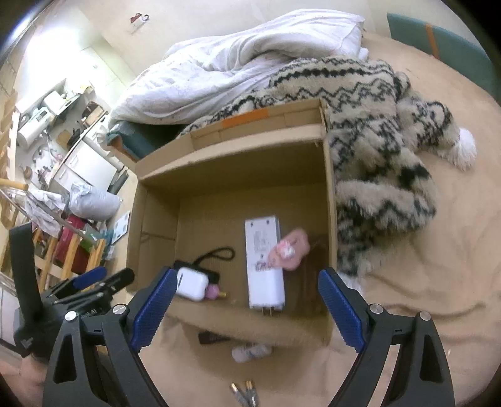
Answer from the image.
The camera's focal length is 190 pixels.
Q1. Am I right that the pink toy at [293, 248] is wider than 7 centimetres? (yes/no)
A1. no

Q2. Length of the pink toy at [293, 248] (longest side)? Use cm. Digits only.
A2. 5.2

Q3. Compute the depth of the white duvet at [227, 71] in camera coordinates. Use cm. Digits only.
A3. 52.9

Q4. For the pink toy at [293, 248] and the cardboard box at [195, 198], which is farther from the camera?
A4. cardboard box

